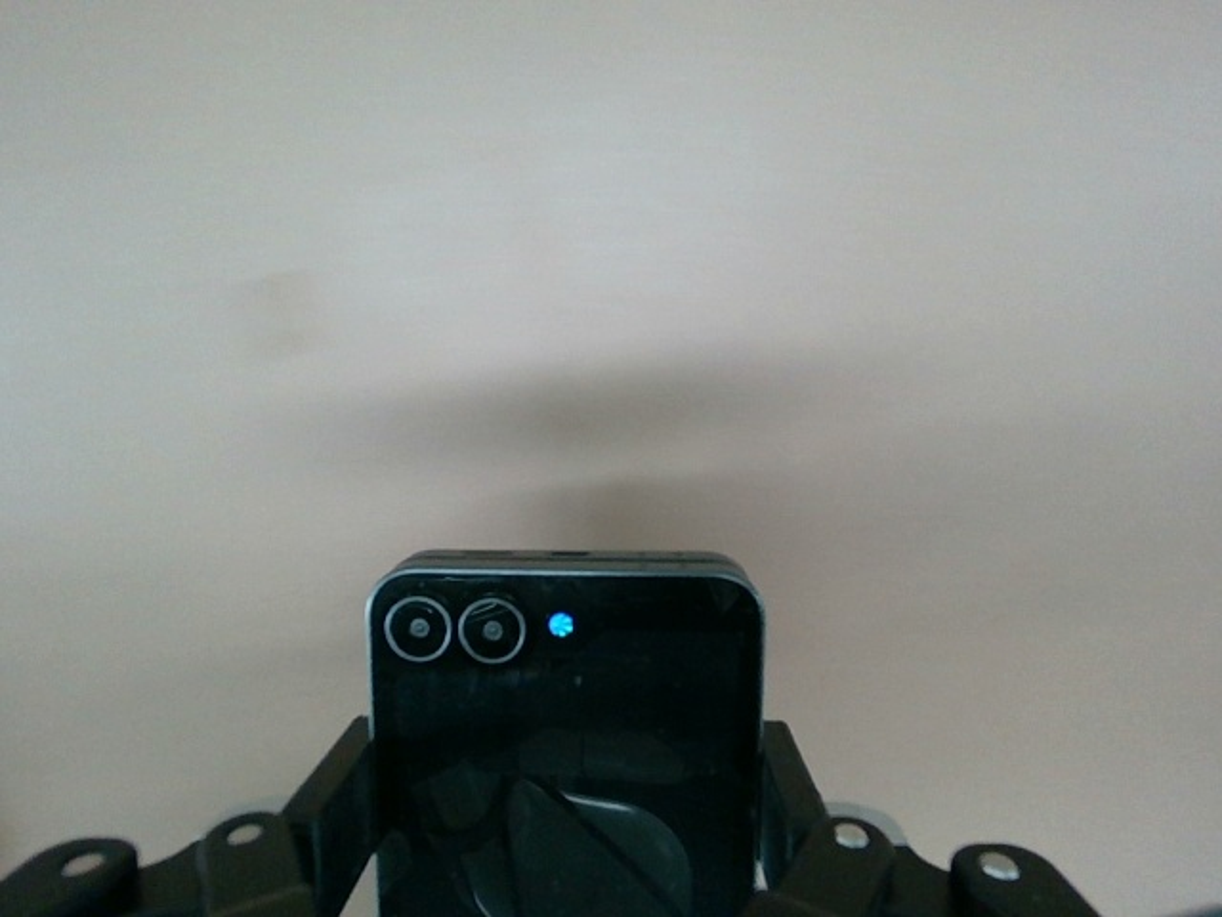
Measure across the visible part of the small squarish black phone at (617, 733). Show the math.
Real size ≈ 7.0 cm
Edges: (373, 733), (758, 733)
Size in the image = 758 − 373 = 385 px
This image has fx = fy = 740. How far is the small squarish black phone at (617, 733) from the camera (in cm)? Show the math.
Depth = focal length × real size ÷ size in the image = 740 × 7.0 ÷ 385 = 13.5 cm
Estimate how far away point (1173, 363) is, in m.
0.290
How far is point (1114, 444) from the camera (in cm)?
29.6
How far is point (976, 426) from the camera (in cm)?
29.2
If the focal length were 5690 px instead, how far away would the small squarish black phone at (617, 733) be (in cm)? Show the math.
Depth = focal length × real size ÷ size in the image = 5690 × 7.0 ÷ 385 = 103.5 cm
